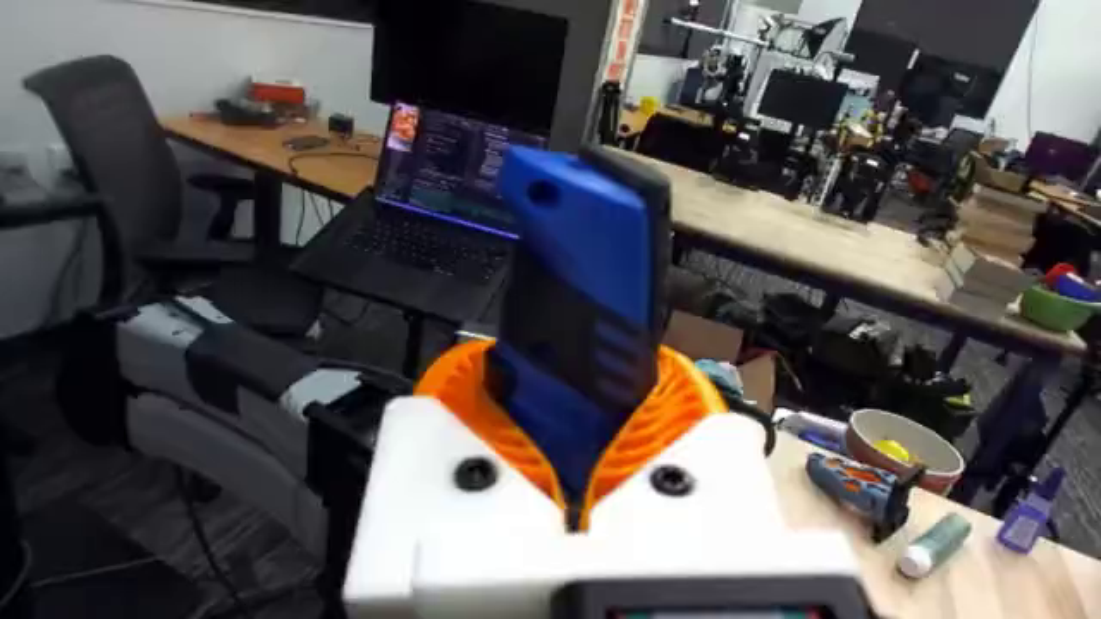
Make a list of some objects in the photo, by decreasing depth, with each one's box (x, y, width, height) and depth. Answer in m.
1. black monitor: [845, 29, 72, 64], 5.515 m
2. black monitor: [1024, 132, 74, 52], 5.169 m
3. black monitor: [678, 67, 32, 45], 5.057 m
4. black monitor: [759, 70, 89, 59], 4.429 m
5. cardboard box: [972, 155, 55, 38], 2.324 m
6. red box: [249, 81, 57, 24], 2.034 m
7. green bowl: [1020, 284, 81, 48], 1.828 m
8. black monitor: [372, 0, 196, 134], 1.811 m
9. black office chair: [24, 57, 298, 280], 1.357 m
10. cardboard box: [662, 311, 114, 102], 1.180 m
11. black laptop: [292, 103, 253, 220], 1.109 m
12. yellow ball: [874, 438, 38, 26], 0.912 m
13. purple glue bottle: [996, 468, 69, 86], 0.732 m
14. green cylindrical tube: [898, 512, 74, 66], 0.688 m

